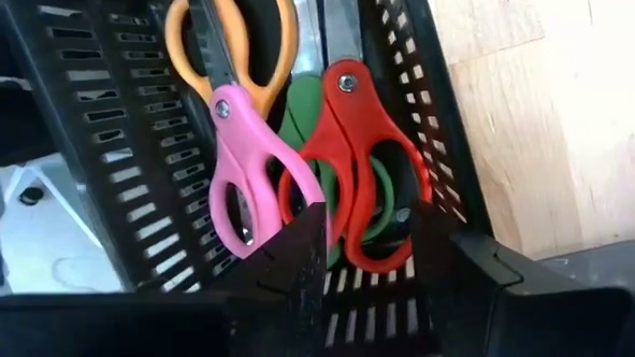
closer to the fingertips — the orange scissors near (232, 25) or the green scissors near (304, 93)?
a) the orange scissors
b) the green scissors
b
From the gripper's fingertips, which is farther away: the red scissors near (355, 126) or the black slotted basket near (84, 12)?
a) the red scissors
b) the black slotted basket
b
